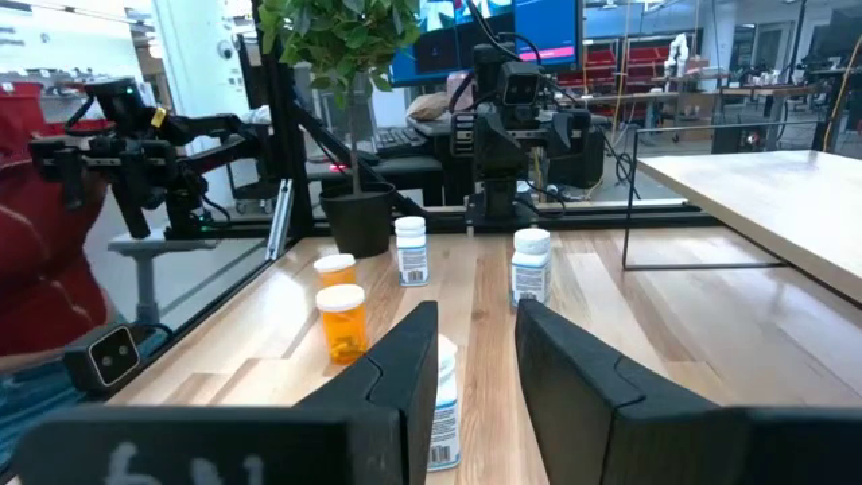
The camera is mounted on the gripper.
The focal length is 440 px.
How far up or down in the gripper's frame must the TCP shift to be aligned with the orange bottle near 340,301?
13.6 cm down

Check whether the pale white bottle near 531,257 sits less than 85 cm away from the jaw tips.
Yes

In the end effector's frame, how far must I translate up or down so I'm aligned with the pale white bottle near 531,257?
12.5 cm down

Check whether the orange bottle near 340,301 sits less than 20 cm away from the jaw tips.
No

